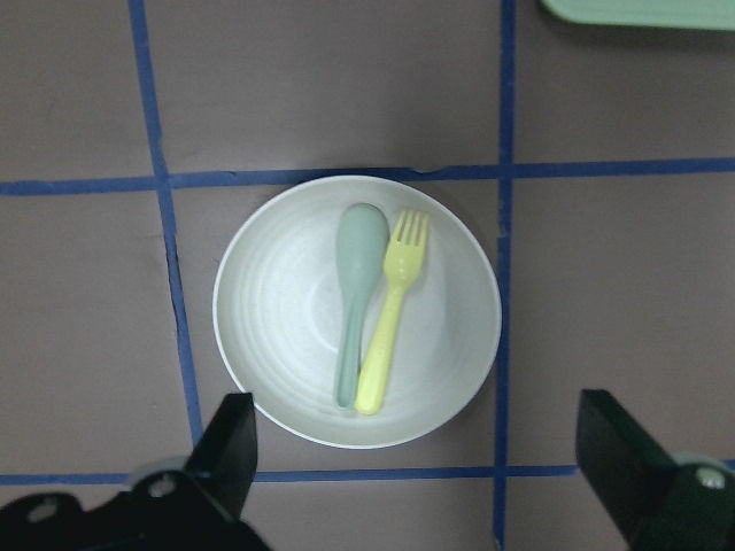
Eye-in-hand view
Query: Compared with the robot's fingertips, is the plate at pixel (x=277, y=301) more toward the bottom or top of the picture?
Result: top
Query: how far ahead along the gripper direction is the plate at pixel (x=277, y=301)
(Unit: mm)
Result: 231
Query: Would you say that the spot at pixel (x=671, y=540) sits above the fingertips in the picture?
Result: no
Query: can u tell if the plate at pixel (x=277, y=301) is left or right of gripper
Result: left
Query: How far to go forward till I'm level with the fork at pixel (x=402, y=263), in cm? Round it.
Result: 21
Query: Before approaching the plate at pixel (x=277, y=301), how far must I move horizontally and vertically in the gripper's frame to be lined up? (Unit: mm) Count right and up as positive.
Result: [-89, -30]
